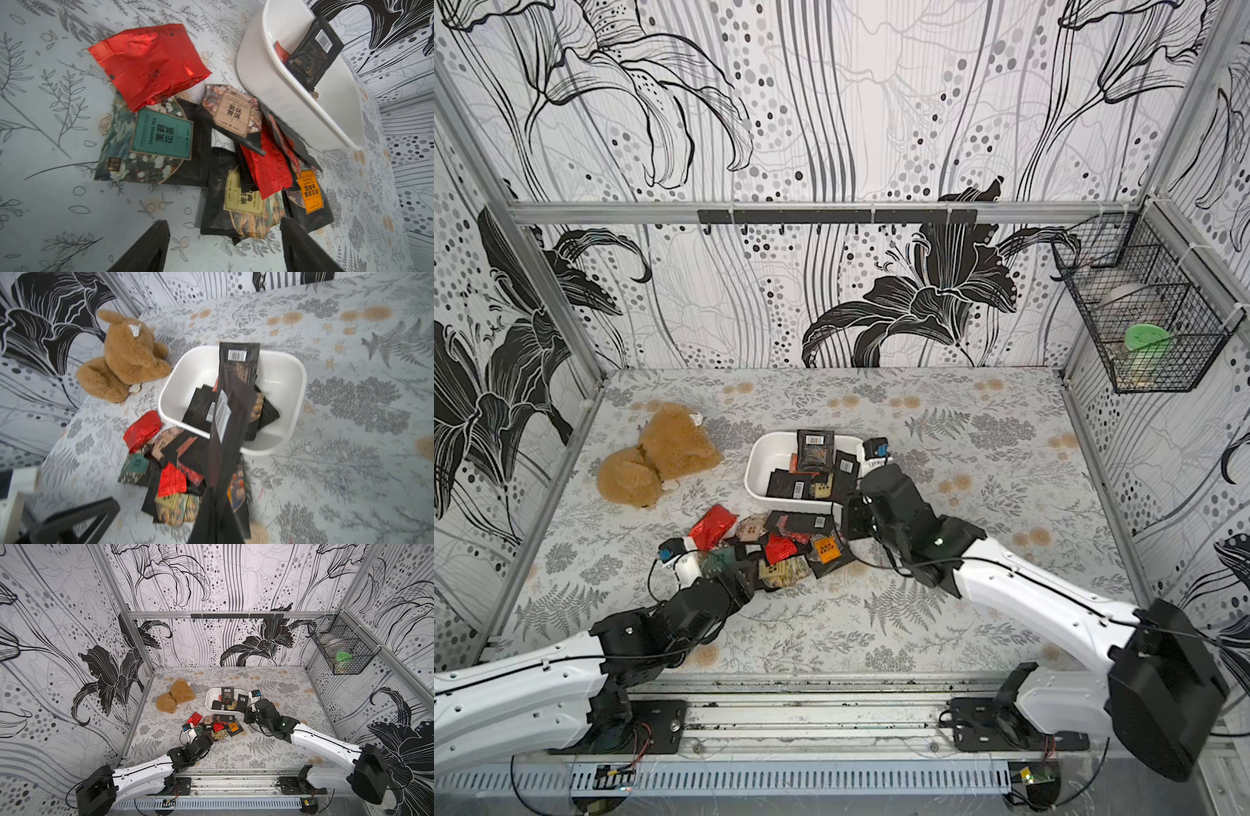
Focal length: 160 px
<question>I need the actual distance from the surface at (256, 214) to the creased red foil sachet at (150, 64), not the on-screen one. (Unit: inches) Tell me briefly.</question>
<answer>~6.6 inches</answer>
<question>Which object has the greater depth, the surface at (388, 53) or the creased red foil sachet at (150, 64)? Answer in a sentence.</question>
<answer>The surface at (388, 53) is further away.</answer>
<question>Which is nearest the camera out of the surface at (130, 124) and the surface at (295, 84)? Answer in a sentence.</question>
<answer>That would be the surface at (130, 124).</answer>
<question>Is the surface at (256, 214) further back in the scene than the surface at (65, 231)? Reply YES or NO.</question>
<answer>YES</answer>
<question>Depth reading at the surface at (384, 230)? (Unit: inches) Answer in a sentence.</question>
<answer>I'd estimate 14.6 inches.</answer>
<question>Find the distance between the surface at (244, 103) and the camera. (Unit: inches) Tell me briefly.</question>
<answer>Looks like 7.3 inches.</answer>
